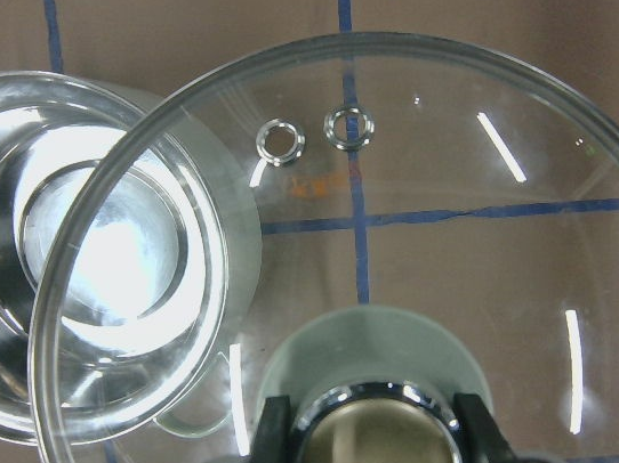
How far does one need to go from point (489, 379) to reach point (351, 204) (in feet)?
0.66

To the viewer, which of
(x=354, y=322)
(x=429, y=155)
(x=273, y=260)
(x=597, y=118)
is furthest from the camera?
(x=273, y=260)

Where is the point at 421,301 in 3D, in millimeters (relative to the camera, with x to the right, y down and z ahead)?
(99, 62, 458)

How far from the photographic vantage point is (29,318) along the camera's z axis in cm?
43.3

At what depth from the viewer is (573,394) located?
0.46 meters

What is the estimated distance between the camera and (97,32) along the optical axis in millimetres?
444

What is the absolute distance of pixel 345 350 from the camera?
157 millimetres

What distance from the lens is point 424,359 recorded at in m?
0.15

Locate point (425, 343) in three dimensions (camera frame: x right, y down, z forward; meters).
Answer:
(0.035, 0.034, 0.158)

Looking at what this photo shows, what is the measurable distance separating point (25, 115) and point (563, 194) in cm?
41.1

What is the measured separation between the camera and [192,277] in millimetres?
421

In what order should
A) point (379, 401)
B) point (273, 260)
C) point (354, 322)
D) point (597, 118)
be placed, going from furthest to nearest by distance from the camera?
point (273, 260)
point (597, 118)
point (354, 322)
point (379, 401)

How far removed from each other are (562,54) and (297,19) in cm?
22.0

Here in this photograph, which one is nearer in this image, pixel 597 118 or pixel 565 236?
pixel 597 118

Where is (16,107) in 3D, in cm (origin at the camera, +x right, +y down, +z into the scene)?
(-18.9, -8.0, 35.0)

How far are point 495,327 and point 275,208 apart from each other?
0.718 feet

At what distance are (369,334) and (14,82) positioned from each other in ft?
0.94

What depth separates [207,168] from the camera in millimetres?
335

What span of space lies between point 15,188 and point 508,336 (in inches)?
16.68

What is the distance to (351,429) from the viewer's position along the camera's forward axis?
0.13 meters

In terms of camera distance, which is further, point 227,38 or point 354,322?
point 227,38

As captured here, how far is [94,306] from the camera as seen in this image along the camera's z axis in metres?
0.43

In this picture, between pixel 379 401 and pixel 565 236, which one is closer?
pixel 379 401
